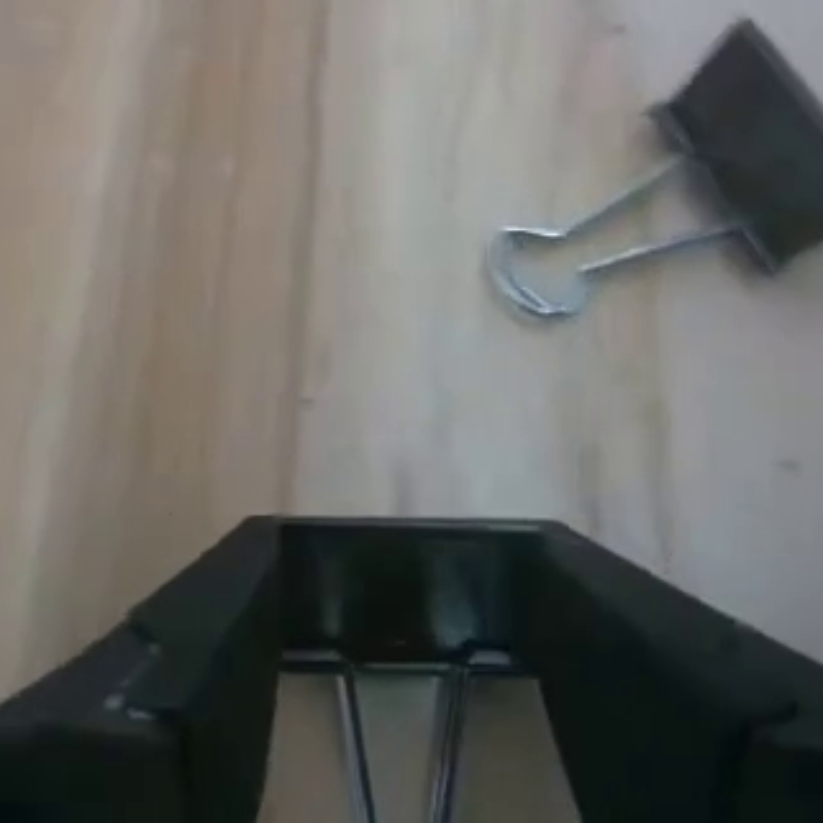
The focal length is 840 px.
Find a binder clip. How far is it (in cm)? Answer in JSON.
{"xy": [752, 137], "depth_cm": 12.4}
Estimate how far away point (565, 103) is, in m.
0.138
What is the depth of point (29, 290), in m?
0.128
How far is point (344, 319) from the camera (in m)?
0.126
